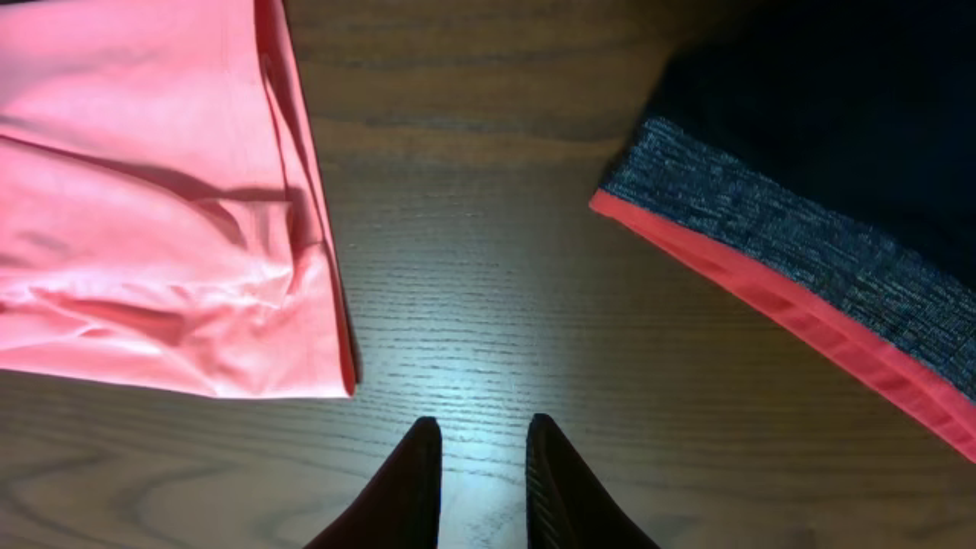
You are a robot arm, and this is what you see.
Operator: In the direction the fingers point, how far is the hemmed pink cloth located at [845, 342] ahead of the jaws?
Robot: 0.116 m
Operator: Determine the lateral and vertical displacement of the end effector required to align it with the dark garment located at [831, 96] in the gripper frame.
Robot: 0.125 m to the right; 0.055 m up
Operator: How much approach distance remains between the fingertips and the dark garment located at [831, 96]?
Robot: 0.116 m
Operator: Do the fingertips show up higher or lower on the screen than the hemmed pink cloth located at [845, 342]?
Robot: lower
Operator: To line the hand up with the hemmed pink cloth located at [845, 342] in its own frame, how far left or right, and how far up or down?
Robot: 0.162 m to the right; 0.049 m down
